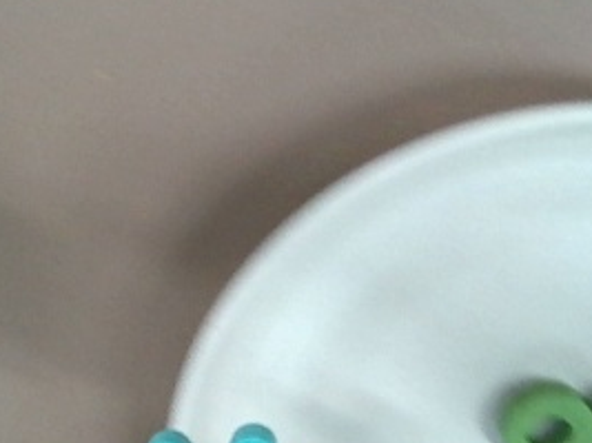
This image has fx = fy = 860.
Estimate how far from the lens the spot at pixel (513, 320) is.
22.0 centimetres.

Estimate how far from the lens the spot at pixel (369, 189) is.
19.1 centimetres.

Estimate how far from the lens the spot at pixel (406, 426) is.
22.9 centimetres.

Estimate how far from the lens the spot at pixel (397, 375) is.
22.4 centimetres.

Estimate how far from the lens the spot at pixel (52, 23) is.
20.4 centimetres.

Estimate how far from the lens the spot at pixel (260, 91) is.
20.8 centimetres.

